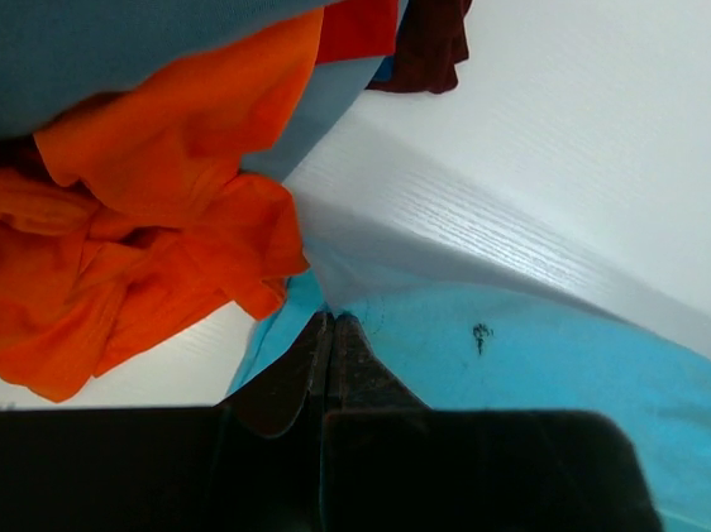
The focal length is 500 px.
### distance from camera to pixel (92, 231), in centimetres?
About 23.6 centimetres

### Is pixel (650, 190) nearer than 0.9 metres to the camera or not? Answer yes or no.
Yes

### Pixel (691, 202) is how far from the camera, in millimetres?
About 359 millimetres

